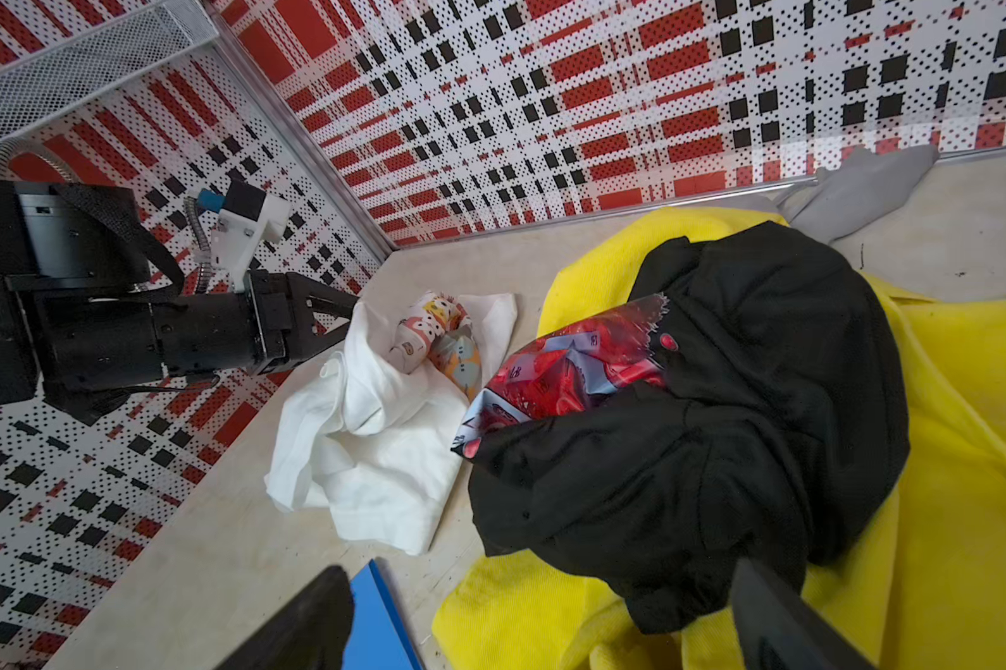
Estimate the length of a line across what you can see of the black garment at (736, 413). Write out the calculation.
Physical size: about 21.7 cm
Edges: (591, 575), (860, 276)
Apparent size = sqrt((860 - 591)^2 + (575 - 276)^2) = 402 px
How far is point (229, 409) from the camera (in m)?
0.671
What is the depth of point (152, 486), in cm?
59.9
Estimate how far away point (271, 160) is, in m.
0.730
